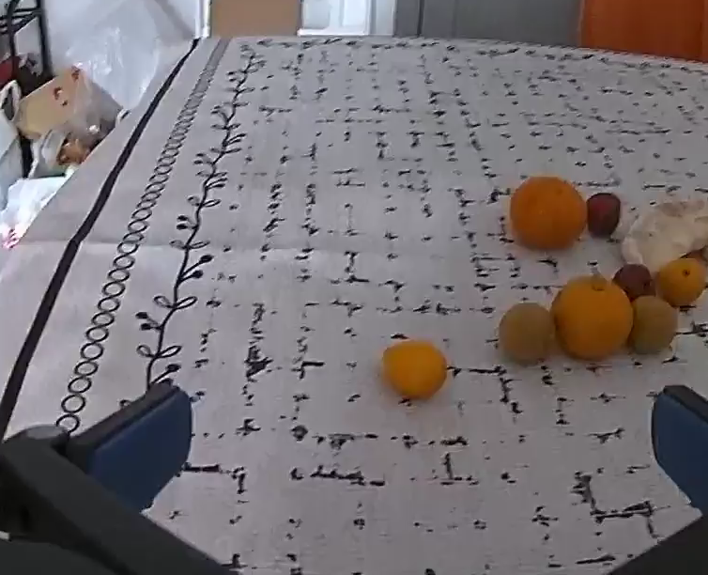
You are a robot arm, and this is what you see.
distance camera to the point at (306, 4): 174.9 centimetres
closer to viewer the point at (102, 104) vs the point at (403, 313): the point at (403, 313)
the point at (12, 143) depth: 157.8 centimetres
